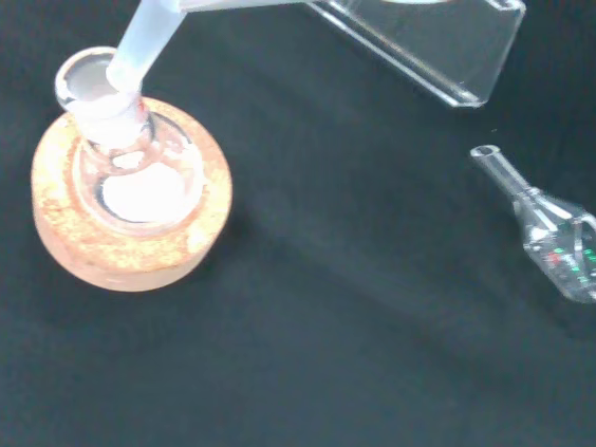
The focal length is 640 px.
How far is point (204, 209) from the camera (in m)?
0.264
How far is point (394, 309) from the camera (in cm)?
31.8
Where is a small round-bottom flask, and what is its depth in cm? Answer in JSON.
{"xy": [131, 179], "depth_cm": 24.6}
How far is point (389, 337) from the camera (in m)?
0.311
